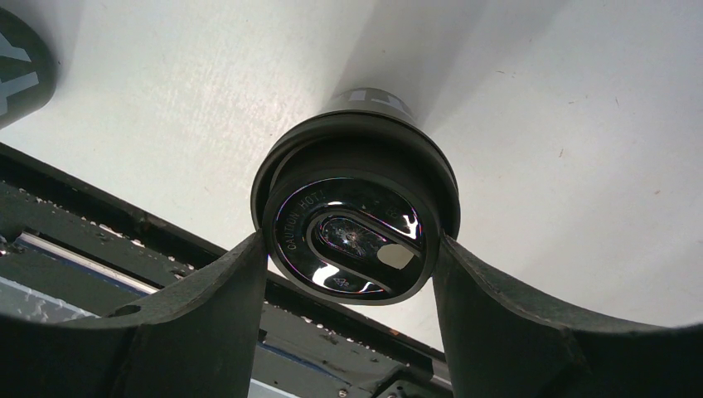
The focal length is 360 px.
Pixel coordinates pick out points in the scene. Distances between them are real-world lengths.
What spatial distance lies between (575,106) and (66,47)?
0.322 meters

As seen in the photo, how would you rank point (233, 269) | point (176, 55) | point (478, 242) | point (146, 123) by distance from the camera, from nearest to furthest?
1. point (233, 269)
2. point (176, 55)
3. point (146, 123)
4. point (478, 242)

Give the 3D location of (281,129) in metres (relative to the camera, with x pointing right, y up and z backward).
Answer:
(-0.050, 0.047, -0.243)

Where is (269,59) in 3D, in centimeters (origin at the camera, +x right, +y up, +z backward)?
(-5.3, 8.6, -21.9)

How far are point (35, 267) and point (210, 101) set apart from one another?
0.252 m

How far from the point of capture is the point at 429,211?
5.04 inches

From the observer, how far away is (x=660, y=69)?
204 mm

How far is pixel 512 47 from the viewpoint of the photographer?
205 mm

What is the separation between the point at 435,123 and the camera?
232 millimetres

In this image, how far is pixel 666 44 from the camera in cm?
19.7

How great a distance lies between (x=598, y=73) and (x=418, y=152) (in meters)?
0.154

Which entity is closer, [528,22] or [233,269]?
[233,269]

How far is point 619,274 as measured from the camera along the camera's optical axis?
11.11 inches

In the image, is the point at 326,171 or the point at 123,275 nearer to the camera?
the point at 326,171

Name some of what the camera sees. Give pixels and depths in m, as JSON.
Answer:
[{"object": "takeout coffee", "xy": [356, 224], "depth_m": 0.138}]

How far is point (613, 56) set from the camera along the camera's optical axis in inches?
7.98

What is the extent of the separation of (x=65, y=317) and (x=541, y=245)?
0.457 m

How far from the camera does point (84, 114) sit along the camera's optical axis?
249mm
